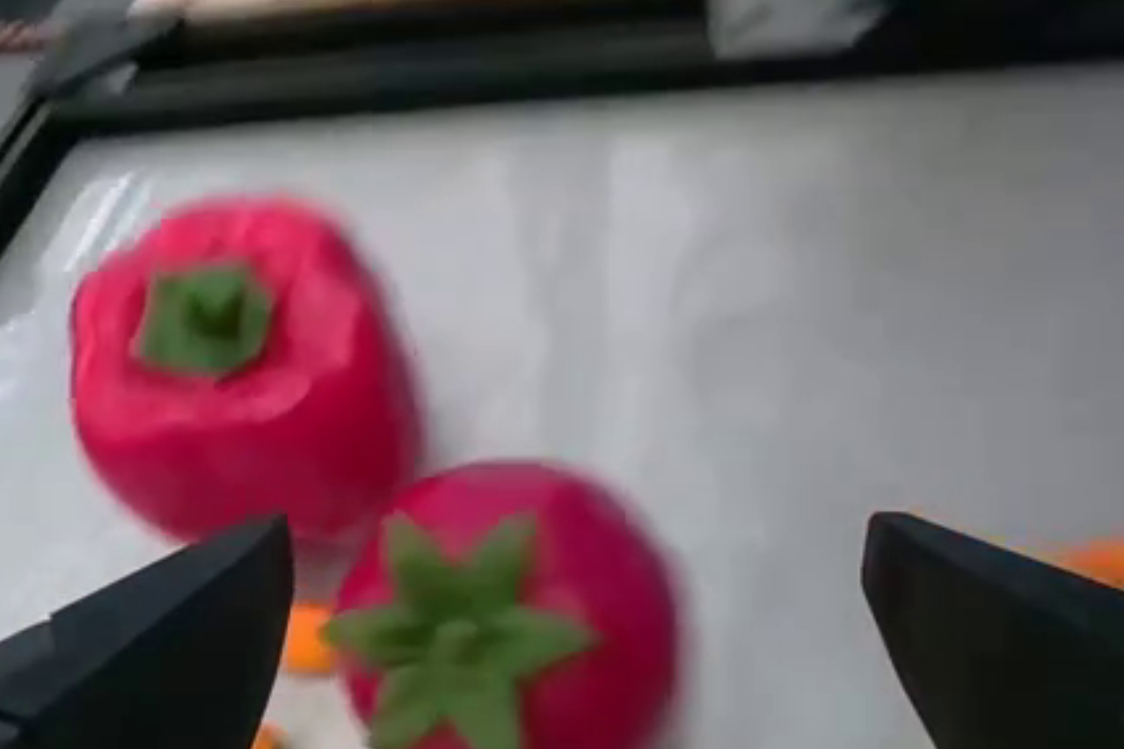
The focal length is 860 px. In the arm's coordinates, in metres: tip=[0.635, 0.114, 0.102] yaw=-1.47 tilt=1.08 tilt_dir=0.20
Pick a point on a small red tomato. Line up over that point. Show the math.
Small red tomato: at (505, 626)
Where the gripper would land: (614, 708)
Offset right in the image: about -0.015 m
Offset up in the image: about 0.008 m
Image right, in the arm's axes = (cos(yaw), sin(yaw)) = (cos(-1.47), sin(-1.47)) = (0.101, -0.995)
Image up, in the arm's axes = (-sin(yaw), cos(yaw)) = (0.995, 0.101)
Move = offset right * image right + offset up * image up = -0.015 * (0.101, -0.995) + 0.008 * (0.995, 0.101) = (0.006, 0.016) m
Goal = tip + move = (0.635, 0.114) + (0.006, 0.016) = (0.641, 0.130) m
Distance to move = sqrt(0.006^2 + 0.016^2) = 0.017 m
Lined up before the move (within 0.02 m)? 0.017 < 0.02, so yes
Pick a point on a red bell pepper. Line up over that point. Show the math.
Red bell pepper: at (238, 367)
Where the gripper would land: (614, 708)
Offset right in the image: about -0.066 m
Offset up in the image: about 0.061 m
Image right, in the arm's axes = (cos(yaw), sin(yaw)) = (cos(-1.47), sin(-1.47)) = (0.101, -0.995)
Image up, in the arm's axes = (-sin(yaw), cos(yaw)) = (0.995, 0.101)
Move = offset right * image right + offset up * image up = -0.066 * (0.101, -0.995) + 0.061 * (0.995, 0.101) = (0.054, 0.072) m
Goal = tip + move = (0.635, 0.114) + (0.054, 0.072) = (0.689, 0.186) m
Distance to move = sqrt(0.054^2 + 0.072^2) = 0.090 m
Lined up before the move (within 0.02 m)? 0.090 >= 0.02, so no
